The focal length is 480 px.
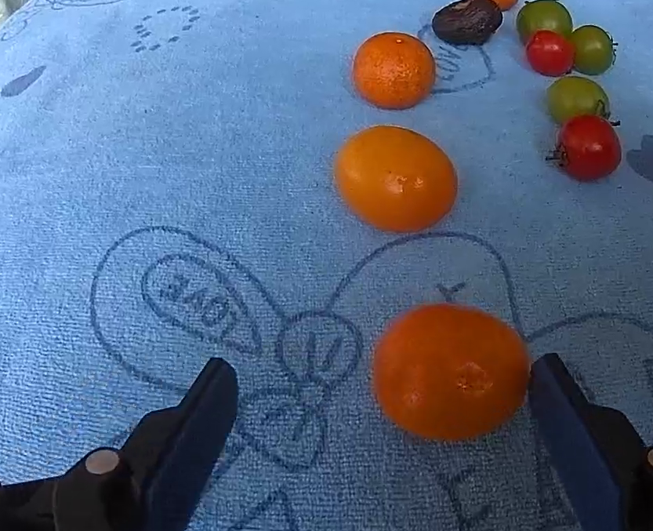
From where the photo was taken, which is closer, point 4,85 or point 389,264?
point 389,264

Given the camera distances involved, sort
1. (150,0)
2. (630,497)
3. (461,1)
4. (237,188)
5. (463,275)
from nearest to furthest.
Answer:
(630,497)
(463,275)
(237,188)
(461,1)
(150,0)

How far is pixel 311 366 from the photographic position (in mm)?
149

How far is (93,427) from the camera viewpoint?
13.6 cm

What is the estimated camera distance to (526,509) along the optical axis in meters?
0.116

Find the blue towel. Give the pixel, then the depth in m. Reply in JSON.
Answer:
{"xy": [75, 189], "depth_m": 0.199}

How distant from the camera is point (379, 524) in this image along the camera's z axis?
0.389 feet

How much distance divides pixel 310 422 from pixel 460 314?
0.054 m

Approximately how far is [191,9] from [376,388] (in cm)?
30.3

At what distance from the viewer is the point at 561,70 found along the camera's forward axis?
0.229m

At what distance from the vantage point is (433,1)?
0.976 feet

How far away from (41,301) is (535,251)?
0.190 metres

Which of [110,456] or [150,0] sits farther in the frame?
[150,0]

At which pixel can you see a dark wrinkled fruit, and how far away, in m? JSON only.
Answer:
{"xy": [467, 20], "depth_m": 0.242}

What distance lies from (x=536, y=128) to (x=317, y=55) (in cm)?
12.8

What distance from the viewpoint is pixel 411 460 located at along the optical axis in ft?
0.422

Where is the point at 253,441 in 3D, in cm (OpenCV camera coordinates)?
(-2.2, 5.2, 13.5)

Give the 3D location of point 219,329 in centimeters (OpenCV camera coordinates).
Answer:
(-3.6, 2.2, 15.8)

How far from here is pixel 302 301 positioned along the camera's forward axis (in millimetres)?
163
